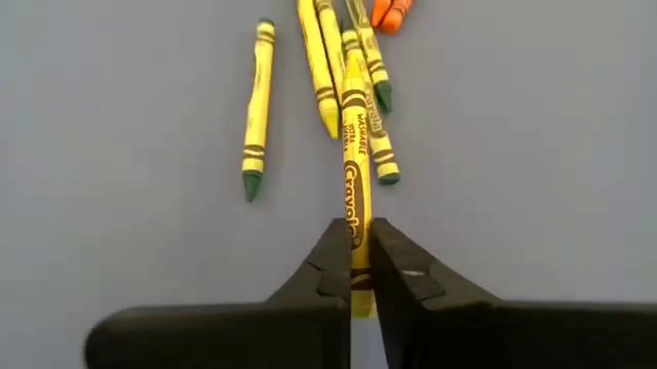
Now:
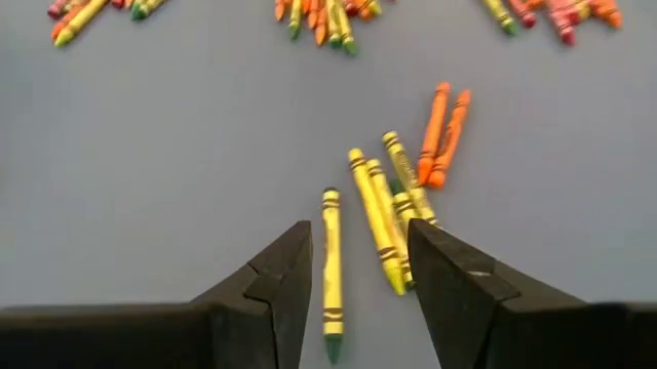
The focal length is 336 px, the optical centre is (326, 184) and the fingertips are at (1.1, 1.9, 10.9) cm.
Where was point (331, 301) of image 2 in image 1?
[252, 138]
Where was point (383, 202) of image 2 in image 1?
[328, 40]
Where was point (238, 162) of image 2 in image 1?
out of view
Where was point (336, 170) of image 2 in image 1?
[277, 3]
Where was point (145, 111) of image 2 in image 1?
out of view
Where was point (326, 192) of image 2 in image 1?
[261, 23]
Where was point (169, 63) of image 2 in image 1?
out of view
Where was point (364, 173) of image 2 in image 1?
[311, 5]
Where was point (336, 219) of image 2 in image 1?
[268, 55]
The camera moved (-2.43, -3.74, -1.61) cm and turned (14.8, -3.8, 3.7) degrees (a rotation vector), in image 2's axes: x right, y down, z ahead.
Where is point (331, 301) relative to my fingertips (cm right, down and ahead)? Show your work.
Match in image 1: (252, 138)
Lens distortion: small
Without the rotation = (252, 138) rotated by (-14.8, 3.8, -3.7) degrees = (275, 229)
Disparity in y = 229 - 301 = -72 px
Pixels from centre = 229 - 184 = 45 px
Depth = (focal length × move down - pixels from centre × move ahead) / disparity = (336 × (-3.74) - 45 × (-1.61)) / (-72) = (-1256.64 - (-72.45)) / (-72) = -1184.19 / (-72) = 16.4 cm
Right of the camera = (x - centre x) × depth / focal length = (331 - 326) × 16.4 / 336 = 0.2 cm
Down from the camera = (y - centre y) × depth / focal length = (301 - 184) × 16.4 / 336 = 5.7 cm
From the fingertips = (right, down, depth) - fingertips = (0.2, 5.7, 16.4) - (1.1, 1.9, 10.9) = (-0.9, 3.8, 5.5) cm
Between the fingers? no
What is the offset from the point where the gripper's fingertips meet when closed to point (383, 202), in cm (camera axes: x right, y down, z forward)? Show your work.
Match in image 1: (328, 40)
Lens distortion: small
Without the rotation = (328, 40) rotated by (-14.8, 3.8, -3.7) degrees = (344, 134)
Disparity in y = 134 - 202 = -68 px
Pixels from centre = 134 - 184 = -50 px
Depth = (focal length × move down - pixels from centre × move ahead) / disparity = (336 × (-3.74) - (-50) × (-1.61)) / (-68) = (-1256.64 - 80.5) / (-68) = -1337.14 / (-68) = 19.7 cm
Right of the camera = (x - centre x) × depth / focal length = (383 - 326) × 19.7 / 336 = 3.3 cm
Down from the camera = (y - centre y) × depth / focal length = (202 - 184) × 19.7 / 336 = 1.1 cm
From the fingertips = (right, down, depth) - fingertips = (3.3, 1.1, 19.7) - (1.1, 1.9, 10.9) = (2.2, -0.8, 8.8) cm
Between the fingers? no
